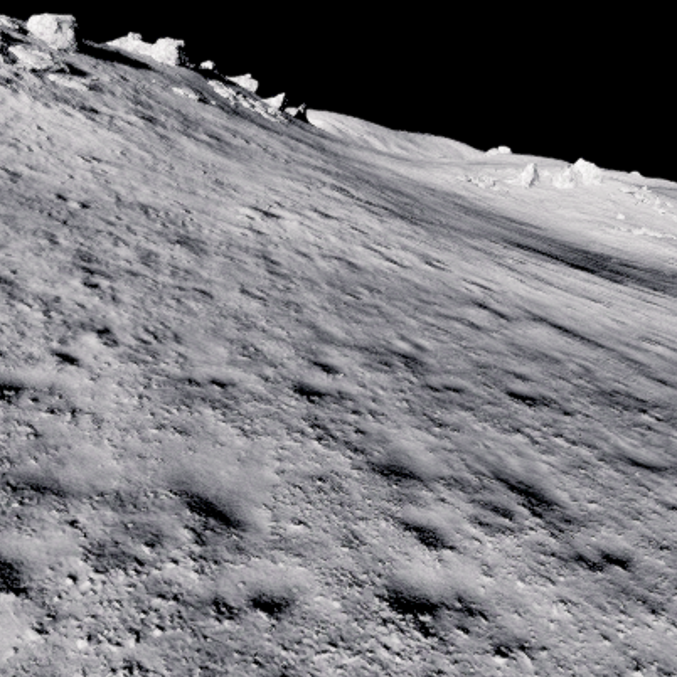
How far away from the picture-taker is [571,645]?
191 inches

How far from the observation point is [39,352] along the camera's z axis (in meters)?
8.13

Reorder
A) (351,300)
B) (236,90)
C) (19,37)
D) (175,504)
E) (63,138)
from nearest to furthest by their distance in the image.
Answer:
(175,504), (351,300), (63,138), (19,37), (236,90)

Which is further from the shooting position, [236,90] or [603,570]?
[236,90]

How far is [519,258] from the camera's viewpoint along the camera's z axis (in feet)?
79.1

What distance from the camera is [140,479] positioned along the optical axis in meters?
5.98

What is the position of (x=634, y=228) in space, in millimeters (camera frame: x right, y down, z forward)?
(27277, -10097, 49470)

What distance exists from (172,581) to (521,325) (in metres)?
11.7

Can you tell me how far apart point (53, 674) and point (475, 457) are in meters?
5.63

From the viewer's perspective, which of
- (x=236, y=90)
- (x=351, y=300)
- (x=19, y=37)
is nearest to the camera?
(x=351, y=300)

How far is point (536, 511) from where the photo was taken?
6719 mm

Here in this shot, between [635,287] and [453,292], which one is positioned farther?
[635,287]

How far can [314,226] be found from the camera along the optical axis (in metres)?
20.1

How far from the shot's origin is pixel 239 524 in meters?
5.58

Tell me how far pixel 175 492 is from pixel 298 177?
1021 inches

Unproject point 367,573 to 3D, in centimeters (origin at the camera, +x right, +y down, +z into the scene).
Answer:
(30, 234, 525)

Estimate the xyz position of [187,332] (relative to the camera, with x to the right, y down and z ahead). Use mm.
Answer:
(-2693, -89, 9764)

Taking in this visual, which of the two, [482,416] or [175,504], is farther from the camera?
[482,416]

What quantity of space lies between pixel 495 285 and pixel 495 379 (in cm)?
826

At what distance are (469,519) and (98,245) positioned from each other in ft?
36.3

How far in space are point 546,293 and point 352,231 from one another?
293 inches

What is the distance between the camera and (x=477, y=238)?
87.3 ft

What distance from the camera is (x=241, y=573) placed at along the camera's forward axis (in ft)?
16.4
